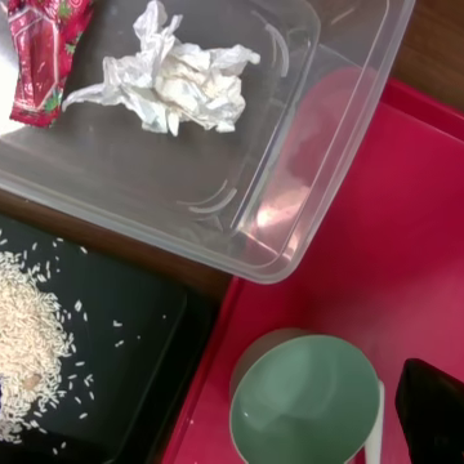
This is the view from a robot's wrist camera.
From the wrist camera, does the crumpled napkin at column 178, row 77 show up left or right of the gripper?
The crumpled napkin at column 178, row 77? left.

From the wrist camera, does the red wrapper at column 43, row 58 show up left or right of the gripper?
The red wrapper at column 43, row 58? left.

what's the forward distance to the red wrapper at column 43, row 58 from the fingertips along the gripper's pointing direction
Something like 0.218 m.

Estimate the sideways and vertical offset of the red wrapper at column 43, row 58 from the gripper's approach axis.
In the tool frame, pointing the fingers straight at the red wrapper at column 43, row 58 calls for a shift of 0.099 m to the left and 0.055 m up.

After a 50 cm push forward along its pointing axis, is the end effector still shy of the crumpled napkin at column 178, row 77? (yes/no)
No.

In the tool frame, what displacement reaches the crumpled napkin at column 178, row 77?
Shift 0.012 m to the left, 0.044 m up and 0.213 m forward.

